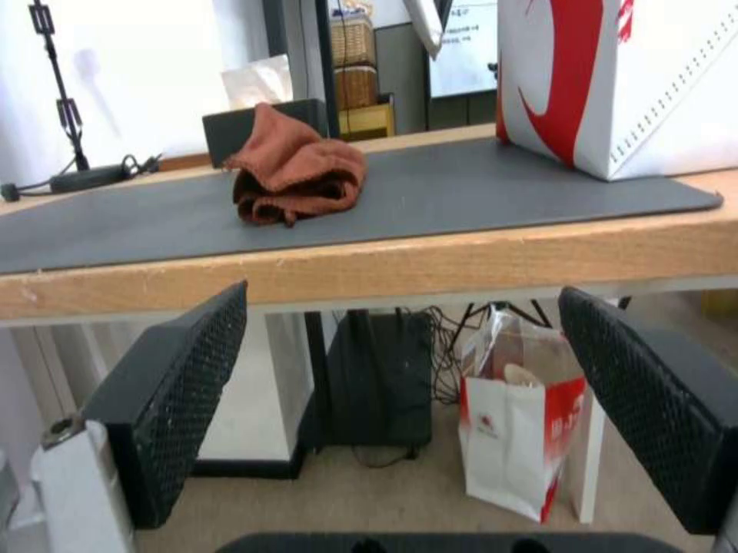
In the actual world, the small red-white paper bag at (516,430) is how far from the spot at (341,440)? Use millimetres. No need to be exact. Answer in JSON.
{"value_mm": 536}

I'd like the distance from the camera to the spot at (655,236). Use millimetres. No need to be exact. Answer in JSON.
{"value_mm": 186}

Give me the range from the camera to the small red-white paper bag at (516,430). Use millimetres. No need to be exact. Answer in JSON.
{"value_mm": 935}

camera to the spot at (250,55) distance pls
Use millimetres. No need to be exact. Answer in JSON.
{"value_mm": 964}

